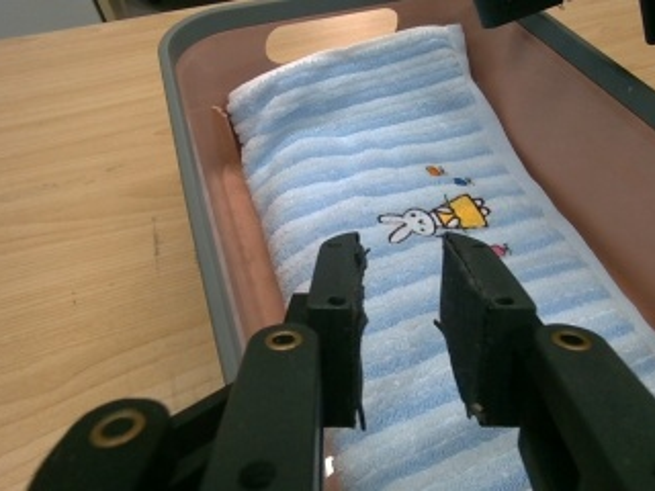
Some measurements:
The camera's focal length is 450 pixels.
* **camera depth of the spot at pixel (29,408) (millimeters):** 203
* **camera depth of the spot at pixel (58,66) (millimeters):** 380
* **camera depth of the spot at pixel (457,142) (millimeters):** 257
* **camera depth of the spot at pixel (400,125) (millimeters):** 260
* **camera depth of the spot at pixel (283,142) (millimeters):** 258
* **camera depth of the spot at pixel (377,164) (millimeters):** 248
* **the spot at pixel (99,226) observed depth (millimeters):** 268
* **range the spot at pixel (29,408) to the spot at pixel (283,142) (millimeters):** 177
